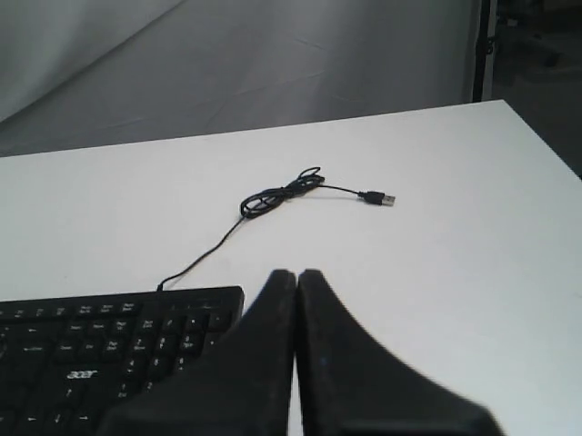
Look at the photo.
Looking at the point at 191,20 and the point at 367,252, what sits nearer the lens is the point at 367,252.
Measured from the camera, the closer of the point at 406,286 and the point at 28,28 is the point at 406,286.
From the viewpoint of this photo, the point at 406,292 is 39.3 cm away.
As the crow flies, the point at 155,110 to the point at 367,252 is 85.1 cm.
